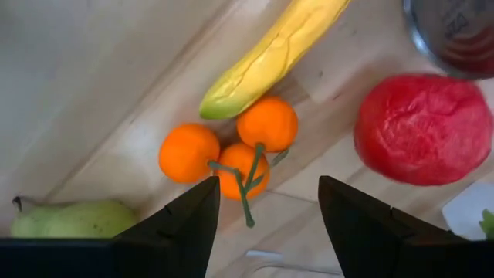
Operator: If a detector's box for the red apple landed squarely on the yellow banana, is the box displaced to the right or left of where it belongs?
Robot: left
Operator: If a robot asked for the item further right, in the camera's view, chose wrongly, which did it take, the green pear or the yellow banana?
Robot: the green pear
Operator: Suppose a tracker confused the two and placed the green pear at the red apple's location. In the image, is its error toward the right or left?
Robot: right
